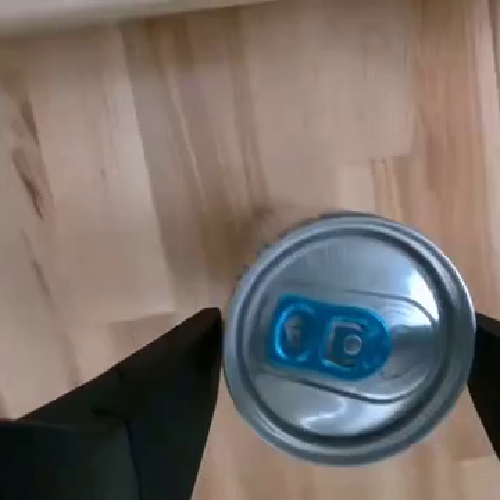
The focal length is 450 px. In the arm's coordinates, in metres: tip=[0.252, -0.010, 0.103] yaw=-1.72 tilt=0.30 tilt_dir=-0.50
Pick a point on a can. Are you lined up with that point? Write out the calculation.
Can: at (345, 334)
Going straight down, the gripper lands at: (351, 326)
Error right in the picture ≈ -0.006 m
Error up in the picture ≈ 0.003 m
Picture right, in the arm's axes = (cos(yaw), sin(yaw)) = (cos(-1.72), sin(-1.72)) = (-0.149, -0.989)
Picture up, in the arm's axes = (-sin(yaw), cos(yaw)) = (0.989, -0.149)
Move = error right * picture right + error up * picture up = -0.006 * (-0.149, -0.989) + 0.003 * (0.989, -0.149) = (0.004, 0.005) m
Target = tip + move = (0.252, -0.010) + (0.004, 0.005) = (0.256, -0.005) m
Length of the move = sqrt(0.004^2 + 0.005^2) = 0.006 m
Lined up (within 0.02 m)? 0.006 < 0.02, so yes
